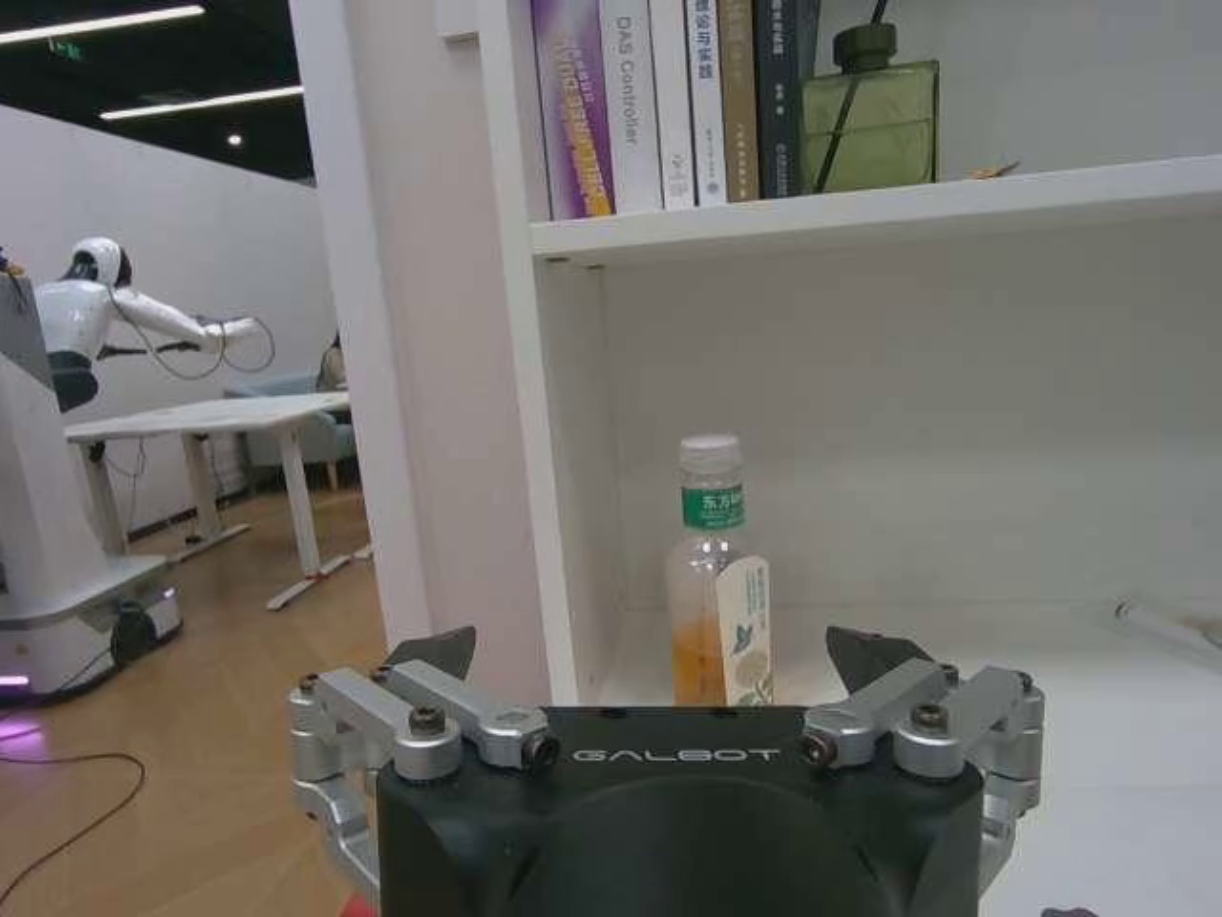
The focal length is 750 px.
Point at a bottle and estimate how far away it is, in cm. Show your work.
Position in the image: (715, 577)
Edge pixels: (668, 573), (767, 568)
Apparent size = √((767 - 668)² + (573 - 568)²) = 99 px
Actual size ≈ 6.6 cm
Distance = focal length · actual size / apparent size = 750 · 6.6 / 99 = 50.0 cm
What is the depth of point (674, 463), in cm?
70.3
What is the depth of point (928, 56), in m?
0.596
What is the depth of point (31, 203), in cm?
359.4
